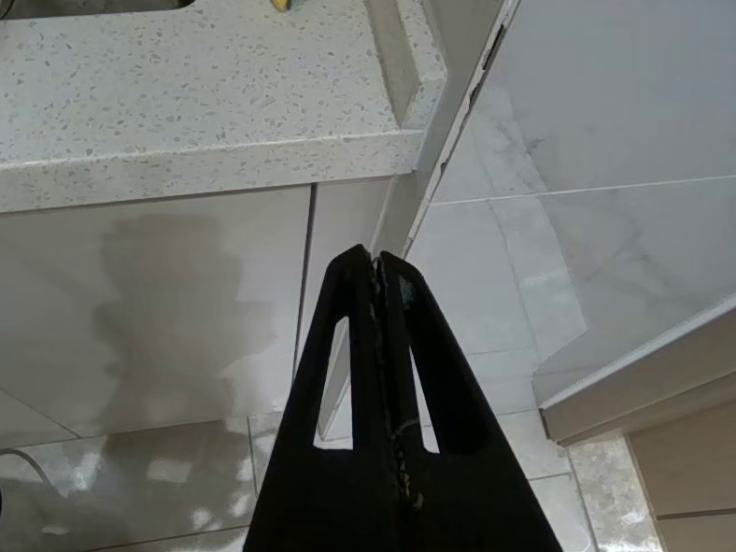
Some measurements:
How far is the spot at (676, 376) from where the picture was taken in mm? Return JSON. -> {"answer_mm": 723}
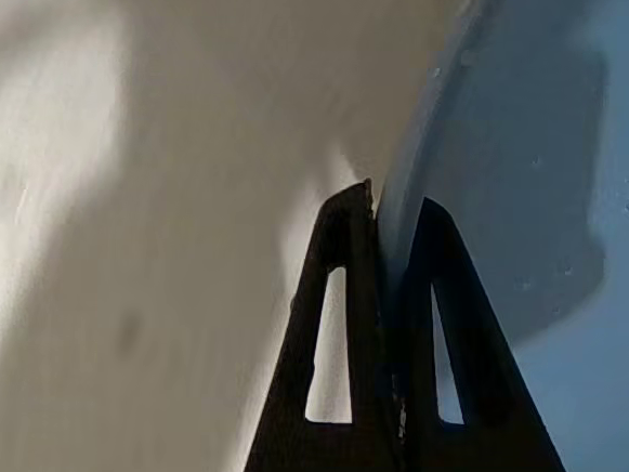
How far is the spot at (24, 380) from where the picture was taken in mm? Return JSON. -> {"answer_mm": 264}
